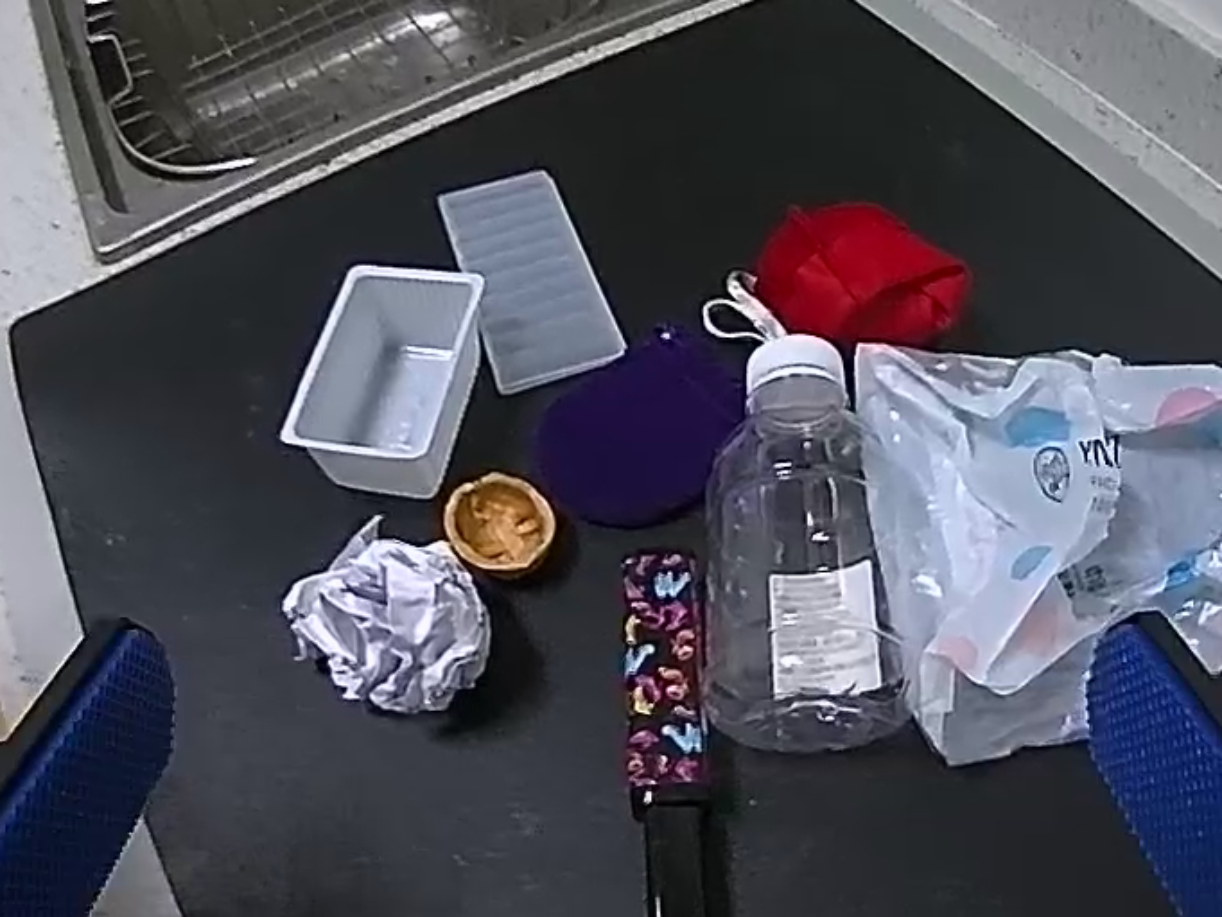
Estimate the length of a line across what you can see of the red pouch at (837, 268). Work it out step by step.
Real span ≈ 7.5 cm
Edges: (764, 241), (962, 316)
Span in the image = √((962 − 764)² + (316 − 241)²) = 212 px
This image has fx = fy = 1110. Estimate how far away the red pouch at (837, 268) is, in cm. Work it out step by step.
Depth = focal length × real span / span in the image = 1110 × 7.5 / 212 = 39.3 cm
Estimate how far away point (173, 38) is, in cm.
74.2
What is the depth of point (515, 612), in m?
0.345
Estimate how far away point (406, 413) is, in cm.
40.1
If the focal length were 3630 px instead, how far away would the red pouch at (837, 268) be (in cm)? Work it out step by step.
Depth = focal length × real span / span in the image = 3630 × 7.5 / 212 = 128.4 cm
